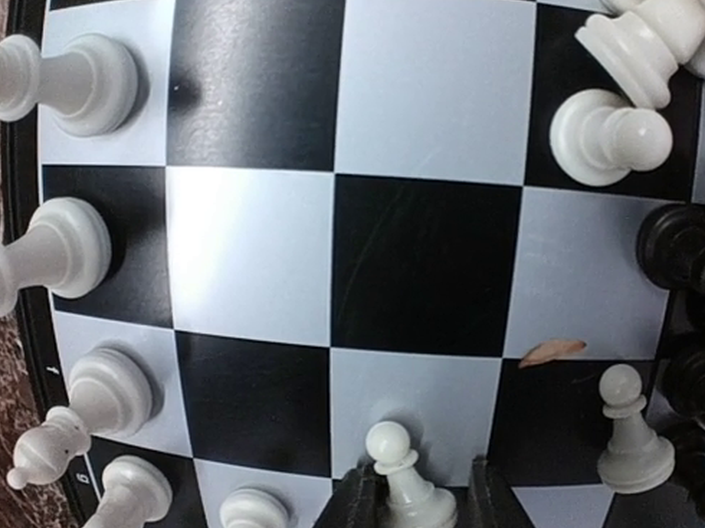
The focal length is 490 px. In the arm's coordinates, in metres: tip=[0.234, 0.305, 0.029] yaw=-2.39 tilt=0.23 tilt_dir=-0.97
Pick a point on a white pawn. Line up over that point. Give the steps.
White pawn: at (420, 518)
Going straight down, the gripper lands at: (422, 488)
Error right in the picture ≈ -0.001 m
Error up in the picture ≈ -0.001 m
Picture right, in the arm's axes = (cos(yaw), sin(yaw)) = (cos(-2.39), sin(-2.39)) = (-0.731, -0.683)
Picture up, in the arm's axes = (-sin(yaw), cos(yaw)) = (0.683, -0.731)
Move = error right · picture right + error up · picture up = -0.001 · (-0.731, -0.683) + (-0.001) · (0.683, -0.731) = (0.000, 0.001) m
New position = tip + move = (0.234, 0.305) + (0.000, 0.001) = (0.234, 0.306) m
Length of the move = √(0.000² + 0.001²) = 0.001 m
Lined up to begin with (within 0.02 m)? 0.001 < 0.02, so yes
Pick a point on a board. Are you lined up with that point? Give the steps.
Board: at (353, 230)
Going straight down, the gripper lands at: (422, 488)
Error right in the picture ≈ -0.011 m
Error up in the picture ≈ 0.054 m
Picture right, in the arm's axes = (cos(yaw), sin(yaw)) = (cos(-2.39), sin(-2.39)) = (-0.731, -0.683)
Picture up, in the arm's axes = (-sin(yaw), cos(yaw)) = (0.683, -0.731)
Move = error right · picture right + error up · picture up = -0.011 · (-0.731, -0.683) + 0.054 · (0.683, -0.731) = (0.045, -0.032) m
New position = tip + move = (0.234, 0.305) + (0.045, -0.032) = (0.279, 0.273) m
Length of the move = √(0.045² + (-0.032)²) = 0.055 m
Lined up (within 0.02 m)? 0.055 ≥ 0.02, so no
